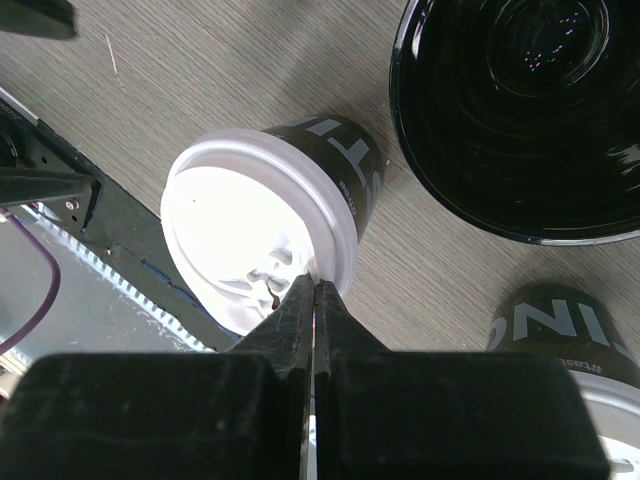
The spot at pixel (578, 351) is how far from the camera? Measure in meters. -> Maybe 0.171 m.
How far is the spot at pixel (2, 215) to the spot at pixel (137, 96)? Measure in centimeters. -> My estimate is 25.0 cm.
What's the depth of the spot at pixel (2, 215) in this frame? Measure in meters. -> It's roughly 0.401 m from the lens.
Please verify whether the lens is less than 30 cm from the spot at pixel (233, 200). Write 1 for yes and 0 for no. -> 1
